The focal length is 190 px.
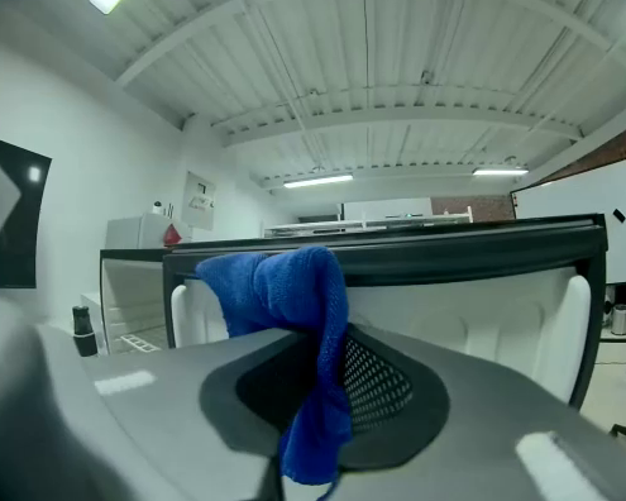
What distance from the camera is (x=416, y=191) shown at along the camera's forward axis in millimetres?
3296

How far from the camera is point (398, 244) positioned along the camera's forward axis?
98mm

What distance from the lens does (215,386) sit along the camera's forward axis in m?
0.052

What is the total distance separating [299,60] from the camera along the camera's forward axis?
122.9cm

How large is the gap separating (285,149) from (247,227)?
149.5 centimetres

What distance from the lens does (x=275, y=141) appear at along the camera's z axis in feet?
8.255

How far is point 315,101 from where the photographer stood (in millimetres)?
1770

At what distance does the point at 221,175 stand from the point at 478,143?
3915mm

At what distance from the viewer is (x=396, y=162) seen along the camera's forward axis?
3.047 m

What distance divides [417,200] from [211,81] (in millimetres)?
3822

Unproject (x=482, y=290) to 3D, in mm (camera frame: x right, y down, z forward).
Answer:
(96, 26, 86)

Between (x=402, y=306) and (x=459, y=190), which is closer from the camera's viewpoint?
(x=402, y=306)

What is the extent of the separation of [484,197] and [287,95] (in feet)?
12.948

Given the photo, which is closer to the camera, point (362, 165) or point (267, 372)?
point (267, 372)

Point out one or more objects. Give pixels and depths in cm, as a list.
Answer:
- cloth (291,289): 9.3 cm

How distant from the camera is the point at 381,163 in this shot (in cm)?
314.7

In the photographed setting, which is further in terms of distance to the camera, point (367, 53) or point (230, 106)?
point (230, 106)

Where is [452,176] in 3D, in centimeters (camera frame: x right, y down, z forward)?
(271.0, -140.9, 300.4)
